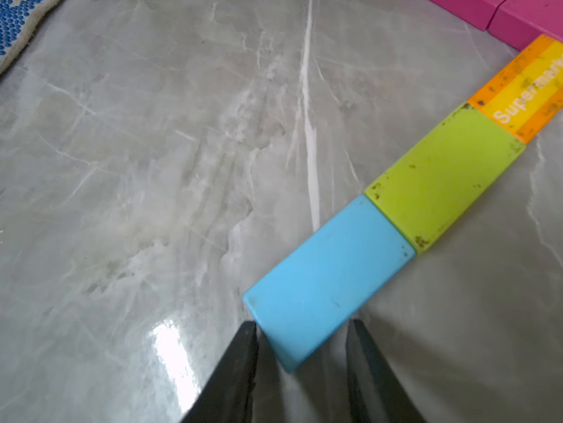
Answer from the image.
Distance from the fingertips to the blue block at pixel (318, 286): 0.017 meters.
Distance from the fingertips to the magenta block at pixel (537, 11): 0.181 meters.
Distance from the fingertips to the lime green block at pixel (425, 191): 0.067 meters.
